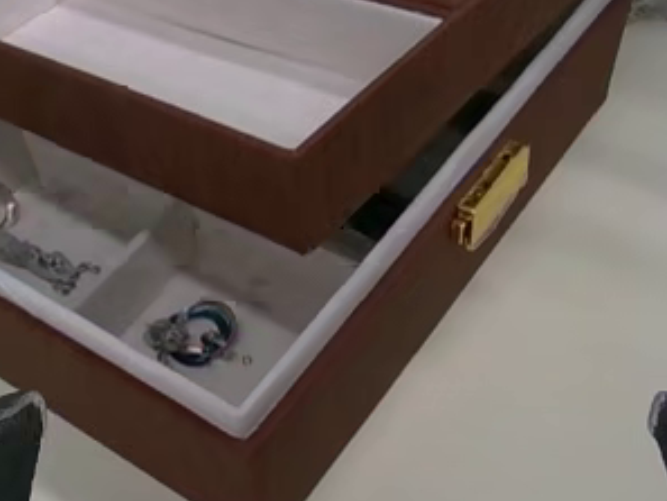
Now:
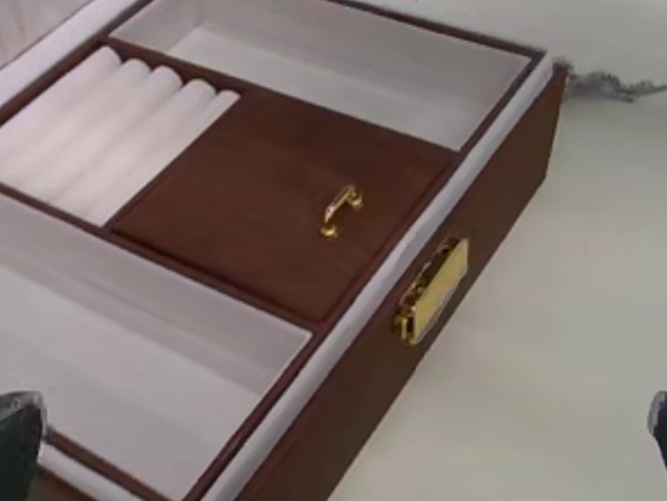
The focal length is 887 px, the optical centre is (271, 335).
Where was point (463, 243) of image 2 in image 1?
[525, 151]
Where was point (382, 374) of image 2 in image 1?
[436, 281]
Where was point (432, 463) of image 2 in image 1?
[482, 375]
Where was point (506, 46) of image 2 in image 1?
out of view
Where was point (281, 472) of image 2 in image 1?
[335, 367]
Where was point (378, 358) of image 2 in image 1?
[433, 263]
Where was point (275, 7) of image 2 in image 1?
out of view
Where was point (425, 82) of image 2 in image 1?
out of view
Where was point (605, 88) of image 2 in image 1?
out of view
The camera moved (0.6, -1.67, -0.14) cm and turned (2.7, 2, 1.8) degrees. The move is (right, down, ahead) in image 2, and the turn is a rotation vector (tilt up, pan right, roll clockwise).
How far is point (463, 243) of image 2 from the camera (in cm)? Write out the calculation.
Same point in image 1: (525, 151)
Lens distortion: small
With the camera's turn undone = (525, 151) rotated by (-2.7, -2, -1.8) degrees = (485, 188)
Parallax in y = 188 − 243 = -55 px
Pixels from centre = 188 − 335 = -147 px
Depth = (focal length × move down − pixels from centre × move ahead) / parallax = (887 × (-1.67) − (-147) × (-0.14)) / (-55) = (-1481.29 − 20.58) / (-55) = -1501.87 / (-55) = 27.3 cm
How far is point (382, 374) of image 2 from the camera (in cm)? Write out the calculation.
Same point in image 1: (436, 281)
Lens distortion: small
With the camera's turn undone = (436, 281) rotated by (-2.7, -2, -1.8) degrees = (403, 318)
Parallax in y = 318 − 374 = -56 px
Pixels from centre = 318 − 335 = -17 px
Depth = (focal length × move down − pixels from centre × move ahead) / parallax = (887 × (-1.67) − (-17) × (-0.14)) / (-56) = (-1481.29 − 2.38) / (-56) = -1483.67 / (-56) = 26.5 cm
